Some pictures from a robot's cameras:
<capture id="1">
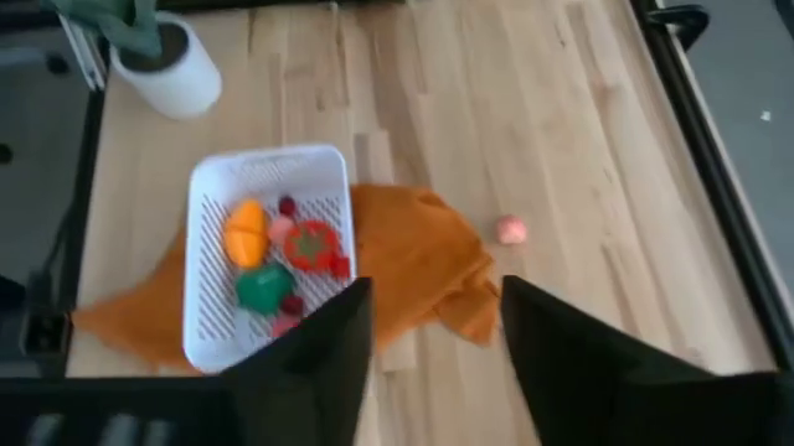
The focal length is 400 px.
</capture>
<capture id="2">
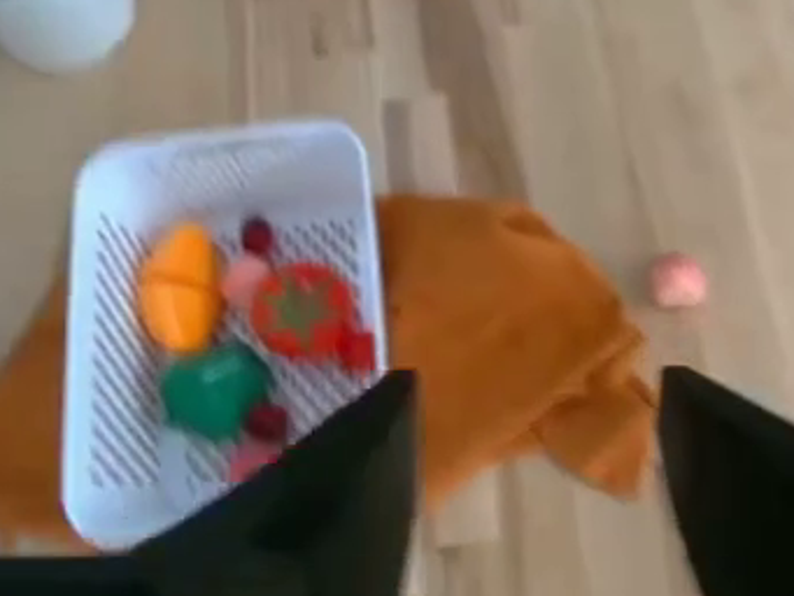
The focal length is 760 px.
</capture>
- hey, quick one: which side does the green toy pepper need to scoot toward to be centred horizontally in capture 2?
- Right
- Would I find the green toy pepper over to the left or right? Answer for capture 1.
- Left
